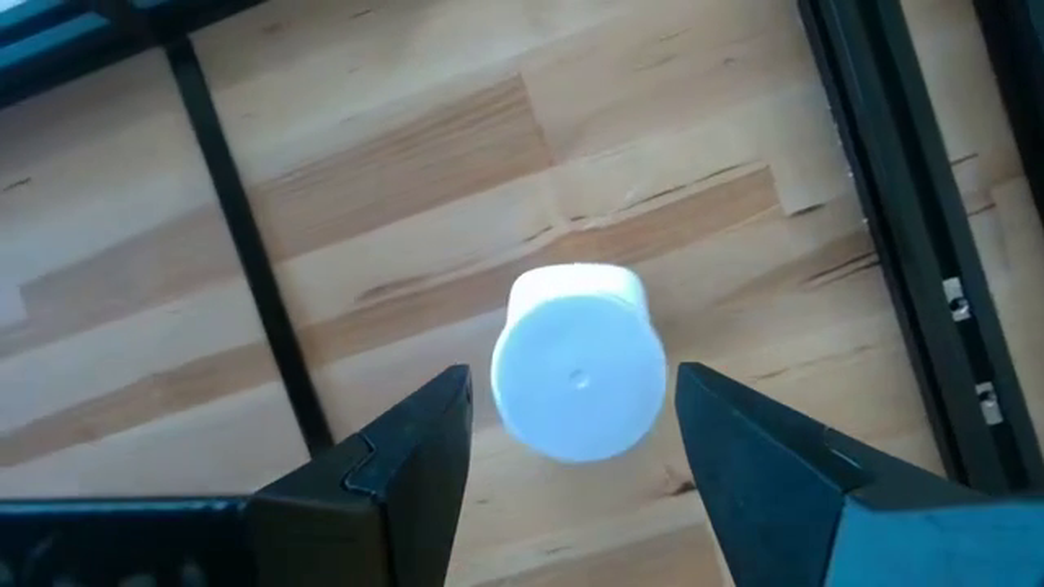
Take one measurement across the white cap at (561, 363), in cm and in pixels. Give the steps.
Actual span ≈ 3.9 cm
Edge pixels: (493, 363), (666, 363)
Span in pixels = 666 - 493 = 173 px
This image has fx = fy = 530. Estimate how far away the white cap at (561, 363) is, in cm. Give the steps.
Depth = focal length × actual span / span in pixels = 530 × 3.9 / 173 = 11.9 cm
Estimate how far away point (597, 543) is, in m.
0.206
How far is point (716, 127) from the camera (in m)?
0.196
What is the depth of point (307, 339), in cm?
21.3
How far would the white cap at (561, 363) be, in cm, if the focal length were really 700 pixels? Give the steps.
Depth = focal length × actual span / span in pixels = 700 × 3.9 / 173 = 15.8 cm
